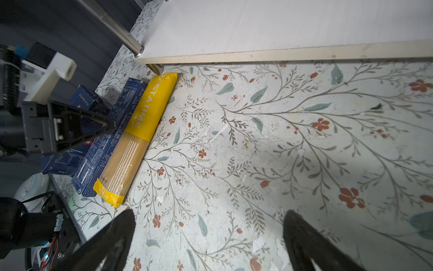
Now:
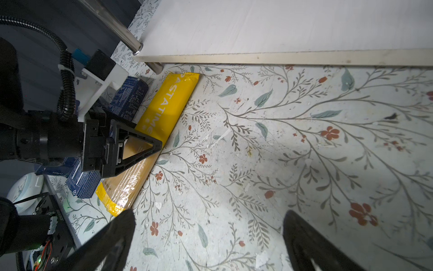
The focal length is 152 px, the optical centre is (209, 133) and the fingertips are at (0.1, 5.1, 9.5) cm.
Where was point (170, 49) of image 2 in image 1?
[169, 50]
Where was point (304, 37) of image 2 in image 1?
[293, 35]
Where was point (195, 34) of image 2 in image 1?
[193, 36]
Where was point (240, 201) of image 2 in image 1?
[237, 191]
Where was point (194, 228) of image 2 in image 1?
[195, 219]
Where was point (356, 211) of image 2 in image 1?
[345, 196]
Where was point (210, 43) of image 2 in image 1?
[207, 43]
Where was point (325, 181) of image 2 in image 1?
[316, 169]
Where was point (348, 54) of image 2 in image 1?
[333, 49]
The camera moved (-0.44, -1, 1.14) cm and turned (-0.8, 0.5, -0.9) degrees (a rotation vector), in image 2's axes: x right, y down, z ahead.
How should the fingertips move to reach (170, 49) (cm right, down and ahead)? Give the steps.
In image 1: (169, 50)
Lens distortion: small
Corrected for the turn = (169, 50) rotated by (0.8, -0.5, 0.9) degrees = (169, 46)
Shift in y = 46 - 49 = -3 px, too small to triangulate
Depth by eye: about 26.7 cm
Right of the camera: about -6.9 cm
Down from the camera: about -13.7 cm
From the fingertips = (right, down, depth) - fingertips = (-6.9, -13.7, 26.7) - (0.1, 5.1, 9.5) = (-7.0, -18.8, 17.2) cm
Would the fingertips close on that exact spot? no
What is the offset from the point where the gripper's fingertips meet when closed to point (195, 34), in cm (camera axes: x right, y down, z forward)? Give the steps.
In image 1: (193, 36)
Lens distortion: small
Corrected for the turn = (193, 36) rotated by (0.8, -0.5, 0.9) degrees = (193, 33)
Shift in x = 193 - 195 = -2 px, too small to triangulate
Depth by eye: about 24.7 cm
Right of the camera: about -2.3 cm
Down from the camera: about -14.9 cm
From the fingertips = (right, down, depth) - fingertips = (-2.3, -14.9, 24.7) - (0.1, 5.1, 9.5) = (-2.4, -20.0, 15.2) cm
Would the fingertips close on that exact spot? no
